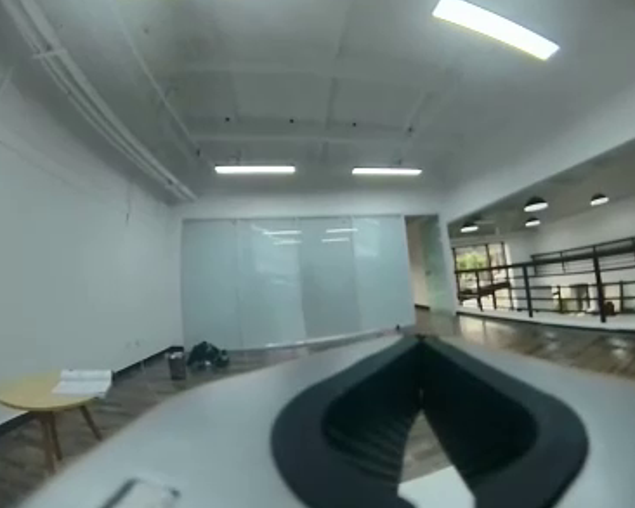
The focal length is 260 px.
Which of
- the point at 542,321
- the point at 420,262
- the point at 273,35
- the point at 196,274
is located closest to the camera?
the point at 273,35

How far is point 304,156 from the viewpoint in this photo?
474.3cm

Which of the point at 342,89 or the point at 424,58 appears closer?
the point at 424,58

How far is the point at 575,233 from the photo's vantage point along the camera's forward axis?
139.41 inches

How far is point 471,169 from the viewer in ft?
12.917

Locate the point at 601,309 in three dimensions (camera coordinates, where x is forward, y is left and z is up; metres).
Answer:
(1.846, -3.073, -0.804)

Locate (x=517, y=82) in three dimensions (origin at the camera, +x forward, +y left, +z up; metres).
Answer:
(2.378, -2.574, 2.366)

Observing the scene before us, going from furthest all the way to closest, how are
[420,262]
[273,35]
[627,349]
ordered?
[420,262], [273,35], [627,349]

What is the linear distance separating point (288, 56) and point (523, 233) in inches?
216.48

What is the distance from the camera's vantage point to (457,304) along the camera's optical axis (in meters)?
4.716

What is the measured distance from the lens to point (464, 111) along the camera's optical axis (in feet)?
10.710

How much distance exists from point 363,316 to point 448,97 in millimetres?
3851

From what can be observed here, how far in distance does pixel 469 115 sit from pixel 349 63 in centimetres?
219.9

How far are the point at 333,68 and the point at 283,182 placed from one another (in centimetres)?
246.3

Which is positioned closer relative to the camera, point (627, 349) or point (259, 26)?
point (627, 349)

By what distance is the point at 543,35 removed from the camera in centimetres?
100.2

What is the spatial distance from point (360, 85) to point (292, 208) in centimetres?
241.6

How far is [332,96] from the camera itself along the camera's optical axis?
3.245m

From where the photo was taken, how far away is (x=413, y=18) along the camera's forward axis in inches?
73.80

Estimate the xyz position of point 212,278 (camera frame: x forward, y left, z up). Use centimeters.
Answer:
(460.6, 175.0, -41.6)

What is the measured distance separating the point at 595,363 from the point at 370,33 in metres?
3.907

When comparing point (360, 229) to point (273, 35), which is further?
point (360, 229)

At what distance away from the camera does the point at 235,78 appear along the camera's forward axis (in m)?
2.962
